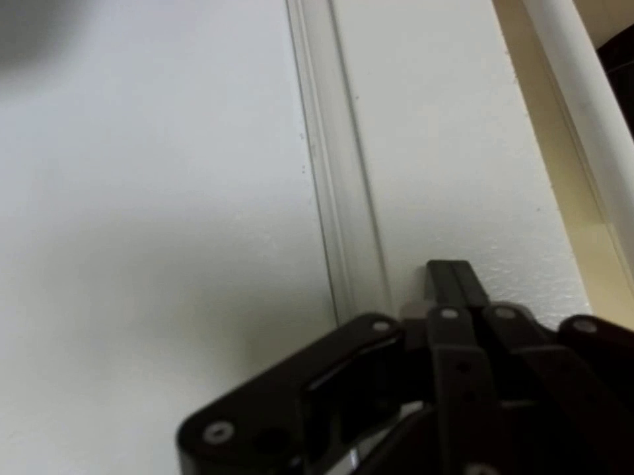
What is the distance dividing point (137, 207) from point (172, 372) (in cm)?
7.0

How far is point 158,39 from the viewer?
0.24m

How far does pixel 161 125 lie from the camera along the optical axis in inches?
8.68

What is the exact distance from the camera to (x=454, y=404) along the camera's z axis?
0.275ft

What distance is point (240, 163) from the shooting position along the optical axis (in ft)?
0.69

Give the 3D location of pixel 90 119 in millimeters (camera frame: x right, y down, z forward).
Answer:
(-100, -53, 226)

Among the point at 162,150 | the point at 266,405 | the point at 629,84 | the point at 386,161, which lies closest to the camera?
the point at 266,405

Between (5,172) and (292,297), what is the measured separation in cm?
13.8

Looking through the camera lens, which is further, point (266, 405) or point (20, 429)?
point (20, 429)

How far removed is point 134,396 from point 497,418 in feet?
0.48

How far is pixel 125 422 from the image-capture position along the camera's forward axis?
0.596ft

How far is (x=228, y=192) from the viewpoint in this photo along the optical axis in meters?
0.21

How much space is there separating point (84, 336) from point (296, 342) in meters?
0.08

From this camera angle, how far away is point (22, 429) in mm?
185

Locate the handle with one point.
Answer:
(621, 179)

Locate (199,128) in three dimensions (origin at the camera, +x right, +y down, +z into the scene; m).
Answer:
(-0.051, -0.048, 0.218)

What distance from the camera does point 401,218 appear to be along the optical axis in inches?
6.88

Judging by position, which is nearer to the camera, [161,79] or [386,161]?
[386,161]
